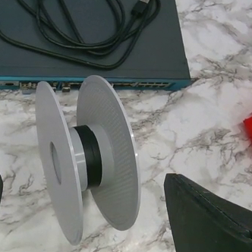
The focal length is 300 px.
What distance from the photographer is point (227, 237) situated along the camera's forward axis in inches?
3.27

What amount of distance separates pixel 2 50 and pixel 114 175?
0.831 ft

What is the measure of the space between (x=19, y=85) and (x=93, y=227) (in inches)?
9.69

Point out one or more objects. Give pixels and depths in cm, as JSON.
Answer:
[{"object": "spool", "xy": [114, 167], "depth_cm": 34.1}]

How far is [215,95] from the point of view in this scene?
2.015 feet

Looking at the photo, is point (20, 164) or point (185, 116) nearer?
point (20, 164)

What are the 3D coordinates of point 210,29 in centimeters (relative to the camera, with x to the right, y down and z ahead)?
(17.5, -20.3, 65.6)

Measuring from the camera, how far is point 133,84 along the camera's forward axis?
0.521 metres

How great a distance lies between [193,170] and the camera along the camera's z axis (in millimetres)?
548

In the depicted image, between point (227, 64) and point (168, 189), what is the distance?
0.560m

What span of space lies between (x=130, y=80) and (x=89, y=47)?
0.084 metres

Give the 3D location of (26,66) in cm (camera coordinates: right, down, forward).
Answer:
(-14.8, -8.9, 43.7)

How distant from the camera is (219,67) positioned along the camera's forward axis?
63.7 centimetres

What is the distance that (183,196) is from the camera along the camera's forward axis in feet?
0.396

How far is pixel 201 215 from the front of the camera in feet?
0.336

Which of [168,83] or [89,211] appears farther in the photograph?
[168,83]

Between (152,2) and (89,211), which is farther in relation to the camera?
(152,2)

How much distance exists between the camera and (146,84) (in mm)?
529
